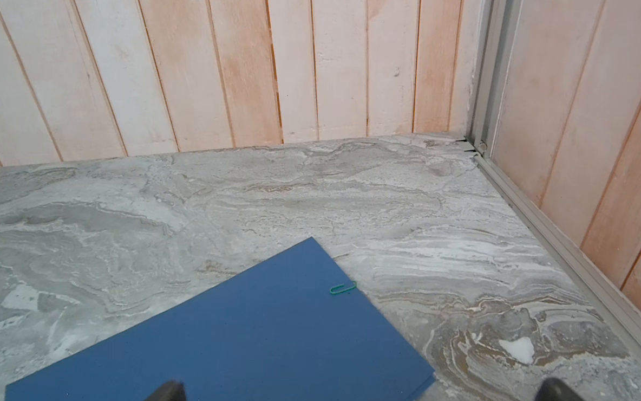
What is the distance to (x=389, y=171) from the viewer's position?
42.4 cm

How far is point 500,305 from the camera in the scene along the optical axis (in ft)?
0.846

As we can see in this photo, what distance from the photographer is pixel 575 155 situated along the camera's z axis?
0.338 metres

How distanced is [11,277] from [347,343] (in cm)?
28.3

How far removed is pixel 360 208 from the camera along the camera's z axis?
36.9 centimetres

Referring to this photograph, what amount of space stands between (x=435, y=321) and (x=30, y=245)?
36.0 cm

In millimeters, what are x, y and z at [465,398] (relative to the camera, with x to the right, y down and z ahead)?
(87, 110, 208)

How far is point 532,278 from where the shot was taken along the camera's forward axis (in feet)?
0.907

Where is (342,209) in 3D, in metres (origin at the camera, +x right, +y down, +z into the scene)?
(0.025, 0.008, 0.371)

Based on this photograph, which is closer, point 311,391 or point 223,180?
point 311,391

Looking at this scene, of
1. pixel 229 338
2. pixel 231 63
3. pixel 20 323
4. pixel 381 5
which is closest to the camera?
pixel 229 338

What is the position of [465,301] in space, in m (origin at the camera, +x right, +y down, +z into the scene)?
(0.111, 0.071, 0.265)

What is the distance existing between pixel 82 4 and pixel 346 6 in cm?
28.6

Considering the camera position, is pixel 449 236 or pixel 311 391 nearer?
pixel 311 391

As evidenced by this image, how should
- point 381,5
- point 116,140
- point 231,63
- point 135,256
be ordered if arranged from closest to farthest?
1. point 135,256
2. point 381,5
3. point 231,63
4. point 116,140

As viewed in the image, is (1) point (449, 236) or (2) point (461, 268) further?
(1) point (449, 236)

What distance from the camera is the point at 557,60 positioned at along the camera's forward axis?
0.347 metres

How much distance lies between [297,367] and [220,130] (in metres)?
0.335

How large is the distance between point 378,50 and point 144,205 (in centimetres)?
31.3

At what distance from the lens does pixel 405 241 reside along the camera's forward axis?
1.061 feet

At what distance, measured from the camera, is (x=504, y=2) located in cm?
39.6

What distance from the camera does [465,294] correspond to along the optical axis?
270 millimetres

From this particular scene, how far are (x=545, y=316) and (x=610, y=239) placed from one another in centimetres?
12.0
